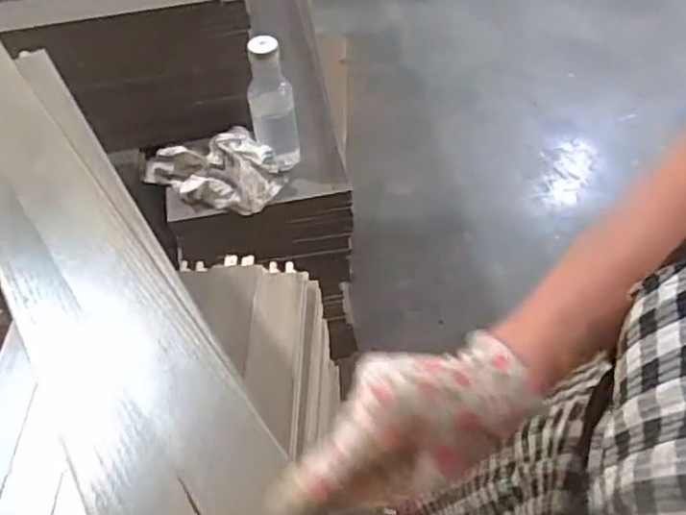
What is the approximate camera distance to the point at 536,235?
160.1 cm

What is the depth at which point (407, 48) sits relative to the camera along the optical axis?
201.7 centimetres

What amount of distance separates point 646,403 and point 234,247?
784 mm

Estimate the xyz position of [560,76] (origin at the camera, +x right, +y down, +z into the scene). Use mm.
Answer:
(626, -521, 1945)

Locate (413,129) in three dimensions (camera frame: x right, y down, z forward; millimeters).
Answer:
(193, -351, 1849)

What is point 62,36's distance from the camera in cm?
89.2

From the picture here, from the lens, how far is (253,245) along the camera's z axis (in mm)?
1018

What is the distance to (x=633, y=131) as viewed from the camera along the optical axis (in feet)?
5.674

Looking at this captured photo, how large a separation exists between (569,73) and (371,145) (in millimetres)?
638

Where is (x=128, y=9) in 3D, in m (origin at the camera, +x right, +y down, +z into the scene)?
(-0.281, -0.325, 0.883)

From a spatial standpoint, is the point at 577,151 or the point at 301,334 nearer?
the point at 301,334

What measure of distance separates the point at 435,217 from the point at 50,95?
3.906ft

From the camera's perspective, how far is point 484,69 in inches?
77.73

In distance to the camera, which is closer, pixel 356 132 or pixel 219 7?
pixel 219 7

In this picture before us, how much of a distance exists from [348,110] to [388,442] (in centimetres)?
159.8

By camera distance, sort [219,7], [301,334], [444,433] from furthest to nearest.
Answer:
[219,7]
[301,334]
[444,433]

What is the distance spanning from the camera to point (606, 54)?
2005mm

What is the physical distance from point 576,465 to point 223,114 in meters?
0.801

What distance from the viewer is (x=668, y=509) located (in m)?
0.251

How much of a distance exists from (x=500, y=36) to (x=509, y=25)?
0.056 m

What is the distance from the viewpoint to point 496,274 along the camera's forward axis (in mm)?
1558

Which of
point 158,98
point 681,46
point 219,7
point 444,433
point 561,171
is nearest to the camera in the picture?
point 444,433

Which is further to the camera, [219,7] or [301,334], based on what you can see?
[219,7]
